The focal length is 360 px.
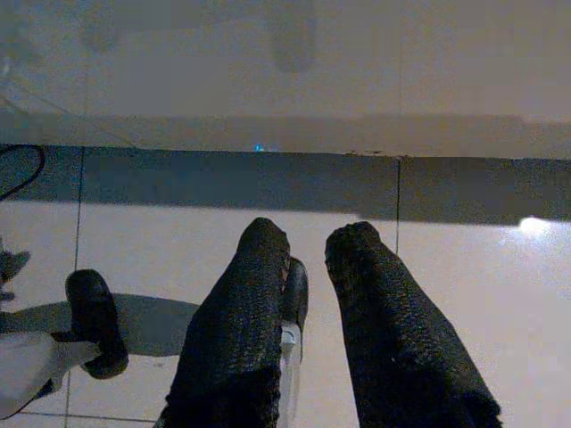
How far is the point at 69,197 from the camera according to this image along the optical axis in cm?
62.4

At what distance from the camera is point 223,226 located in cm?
60.0

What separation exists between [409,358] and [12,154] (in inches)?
30.67

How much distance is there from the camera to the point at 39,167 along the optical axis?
2.063ft

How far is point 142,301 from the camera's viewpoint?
60.9cm

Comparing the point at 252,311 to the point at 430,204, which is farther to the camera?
the point at 430,204

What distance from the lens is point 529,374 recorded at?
1.848 ft

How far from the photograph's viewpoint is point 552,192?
0.57m

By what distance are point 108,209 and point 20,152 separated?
195 mm

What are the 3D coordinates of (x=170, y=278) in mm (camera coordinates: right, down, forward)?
(-196, 119, 606)

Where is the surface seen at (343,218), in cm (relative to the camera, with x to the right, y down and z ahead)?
(9.5, 1.5, 58.6)

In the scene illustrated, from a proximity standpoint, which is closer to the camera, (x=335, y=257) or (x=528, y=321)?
(x=335, y=257)

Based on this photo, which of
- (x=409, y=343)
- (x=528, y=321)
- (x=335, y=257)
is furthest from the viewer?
(x=528, y=321)

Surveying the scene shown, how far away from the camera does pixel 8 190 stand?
630mm

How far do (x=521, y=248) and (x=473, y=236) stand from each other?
0.255ft

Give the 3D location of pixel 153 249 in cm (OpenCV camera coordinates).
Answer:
(-22.9, 7.0, 61.0)

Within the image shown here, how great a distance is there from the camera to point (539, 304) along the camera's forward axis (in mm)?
566

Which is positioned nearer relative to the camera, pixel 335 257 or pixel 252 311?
pixel 252 311

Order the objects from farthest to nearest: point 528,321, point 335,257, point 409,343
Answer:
1. point 528,321
2. point 335,257
3. point 409,343

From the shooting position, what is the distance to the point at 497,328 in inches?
22.39

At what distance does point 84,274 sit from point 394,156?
0.55m

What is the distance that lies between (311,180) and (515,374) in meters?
0.45

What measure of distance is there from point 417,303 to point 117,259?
2.089 ft
